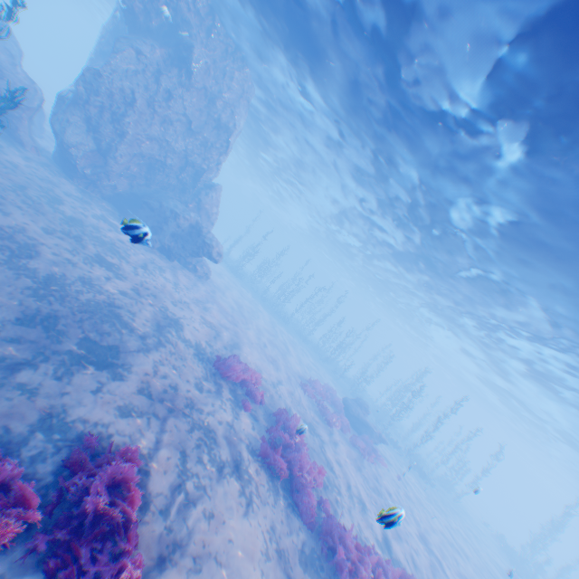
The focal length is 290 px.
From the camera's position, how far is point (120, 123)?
1573 cm

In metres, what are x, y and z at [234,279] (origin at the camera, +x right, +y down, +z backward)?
(-6.32, -1.20, -33.44)

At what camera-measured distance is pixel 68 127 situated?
14.8 metres

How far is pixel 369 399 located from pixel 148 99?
3959 centimetres

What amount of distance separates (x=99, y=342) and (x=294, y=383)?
12.8m

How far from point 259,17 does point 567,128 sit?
14323mm

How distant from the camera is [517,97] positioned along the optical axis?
8.14 meters

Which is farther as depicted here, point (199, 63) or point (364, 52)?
point (199, 63)

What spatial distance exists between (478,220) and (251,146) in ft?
96.0

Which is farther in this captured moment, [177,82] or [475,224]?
[177,82]

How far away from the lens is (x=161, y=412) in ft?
24.0

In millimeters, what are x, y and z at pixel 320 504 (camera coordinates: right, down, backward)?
(1002, 6900, -9297)

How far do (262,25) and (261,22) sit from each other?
0.60 feet

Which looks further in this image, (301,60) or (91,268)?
(301,60)

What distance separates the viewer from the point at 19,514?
12.7ft

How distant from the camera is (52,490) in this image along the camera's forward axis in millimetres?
4562

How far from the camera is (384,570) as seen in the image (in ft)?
28.6

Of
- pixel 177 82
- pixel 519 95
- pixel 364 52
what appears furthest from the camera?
pixel 177 82

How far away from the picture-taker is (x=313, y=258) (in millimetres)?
78688

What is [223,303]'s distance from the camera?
67.6ft

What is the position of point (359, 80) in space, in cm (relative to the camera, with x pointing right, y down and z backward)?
(300, -893, -1239)

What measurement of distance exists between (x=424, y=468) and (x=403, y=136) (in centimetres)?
3376

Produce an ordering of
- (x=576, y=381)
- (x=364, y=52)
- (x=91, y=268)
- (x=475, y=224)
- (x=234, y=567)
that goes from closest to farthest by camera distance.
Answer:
(x=234, y=567) < (x=91, y=268) < (x=364, y=52) < (x=475, y=224) < (x=576, y=381)
